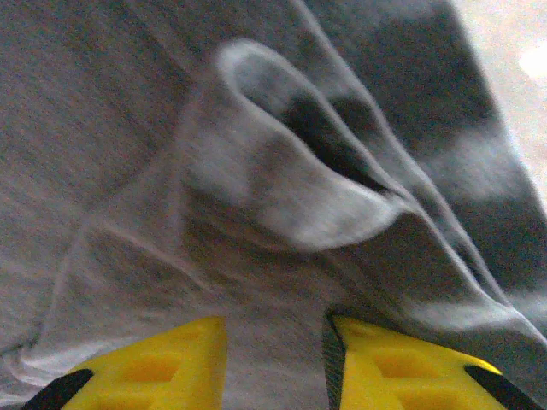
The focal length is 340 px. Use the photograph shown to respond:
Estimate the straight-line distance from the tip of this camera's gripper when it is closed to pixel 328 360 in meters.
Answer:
0.016

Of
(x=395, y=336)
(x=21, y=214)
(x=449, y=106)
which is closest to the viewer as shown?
(x=449, y=106)

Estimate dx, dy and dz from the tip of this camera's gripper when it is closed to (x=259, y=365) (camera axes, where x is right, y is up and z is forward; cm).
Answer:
(-0.5, -1.3, 0.8)

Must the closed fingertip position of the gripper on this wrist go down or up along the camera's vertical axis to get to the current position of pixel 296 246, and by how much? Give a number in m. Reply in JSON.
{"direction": "up", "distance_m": 0.027}

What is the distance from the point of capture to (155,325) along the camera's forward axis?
10.1 cm

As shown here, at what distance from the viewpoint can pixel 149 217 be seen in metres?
0.077

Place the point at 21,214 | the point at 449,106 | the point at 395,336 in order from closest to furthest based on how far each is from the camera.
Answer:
1. the point at 449,106
2. the point at 395,336
3. the point at 21,214

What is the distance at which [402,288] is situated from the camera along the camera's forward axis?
70 millimetres

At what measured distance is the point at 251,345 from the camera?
0.310 feet

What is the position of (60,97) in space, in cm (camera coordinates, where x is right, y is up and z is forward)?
(-4.1, 2.1, 6.6)

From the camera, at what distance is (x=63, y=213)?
89 millimetres

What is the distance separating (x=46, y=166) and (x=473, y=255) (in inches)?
3.86

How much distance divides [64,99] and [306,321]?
75 millimetres

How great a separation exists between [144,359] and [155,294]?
0.025 m

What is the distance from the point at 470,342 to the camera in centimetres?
7.6

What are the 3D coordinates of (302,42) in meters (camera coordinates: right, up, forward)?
(0.005, 0.024, 0.049)

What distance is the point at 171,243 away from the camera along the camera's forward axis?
78mm

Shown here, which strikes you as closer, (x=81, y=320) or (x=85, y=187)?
(x=85, y=187)

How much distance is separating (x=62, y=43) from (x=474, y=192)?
78 millimetres

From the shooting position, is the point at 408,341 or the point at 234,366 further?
the point at 234,366

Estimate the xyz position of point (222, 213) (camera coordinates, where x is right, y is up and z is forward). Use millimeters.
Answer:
(-9, -1, 67)

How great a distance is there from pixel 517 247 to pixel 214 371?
2.77 inches

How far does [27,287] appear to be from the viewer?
0.377 feet

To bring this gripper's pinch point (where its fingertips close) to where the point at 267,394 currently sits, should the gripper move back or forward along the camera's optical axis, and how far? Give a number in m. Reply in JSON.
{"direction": "forward", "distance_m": 0.020}

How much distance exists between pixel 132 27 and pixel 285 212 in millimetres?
40

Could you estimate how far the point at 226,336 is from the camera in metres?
0.092

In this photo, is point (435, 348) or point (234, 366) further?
point (234, 366)
